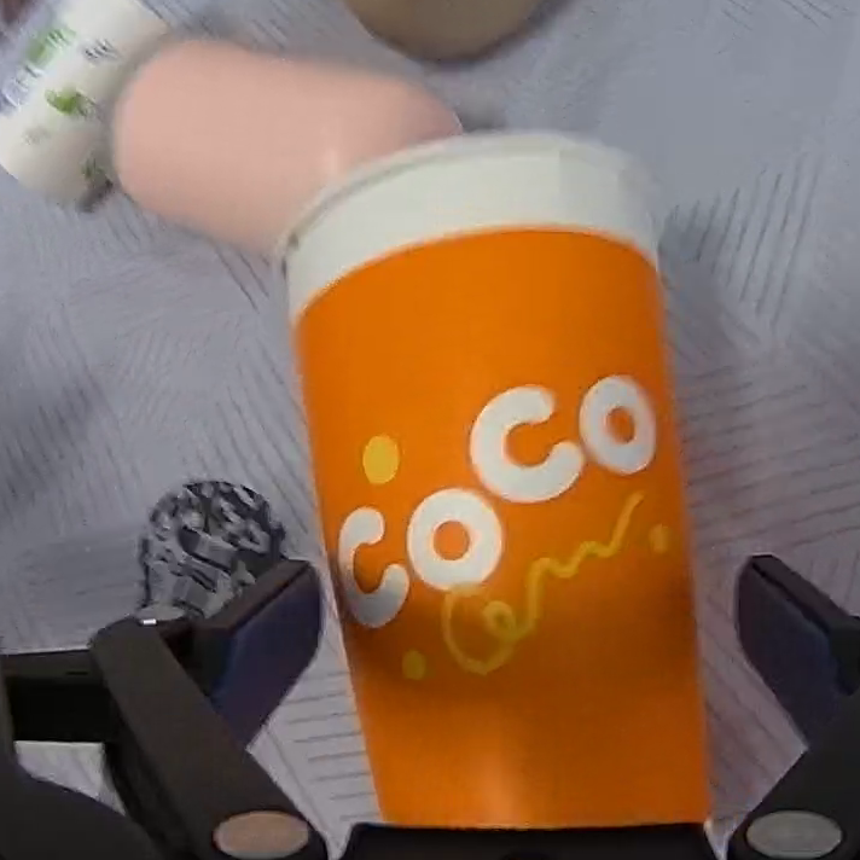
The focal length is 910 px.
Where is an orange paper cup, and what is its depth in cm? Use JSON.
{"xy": [505, 480], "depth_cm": 13.1}
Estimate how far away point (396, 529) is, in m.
0.13
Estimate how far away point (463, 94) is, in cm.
28.7
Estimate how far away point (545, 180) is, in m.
0.14
